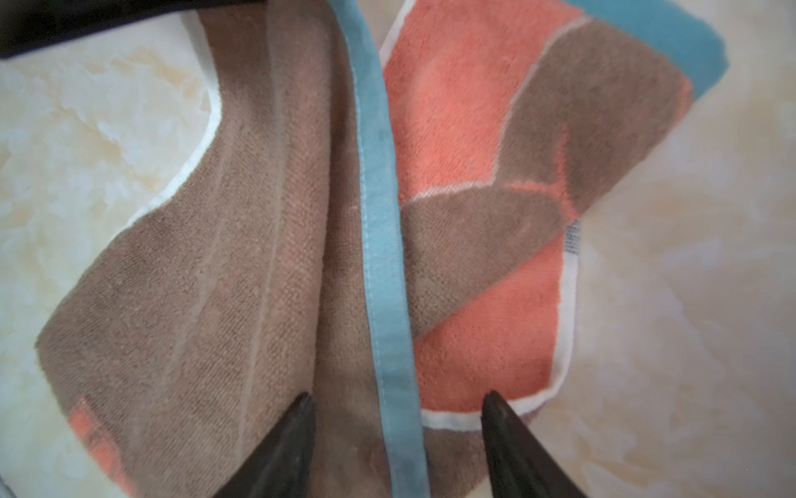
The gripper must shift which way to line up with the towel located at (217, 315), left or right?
Left!
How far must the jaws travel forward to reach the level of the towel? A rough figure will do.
3 centimetres from the fingertips.
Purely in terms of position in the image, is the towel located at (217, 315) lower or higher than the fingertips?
The towel located at (217, 315) is higher in the image.
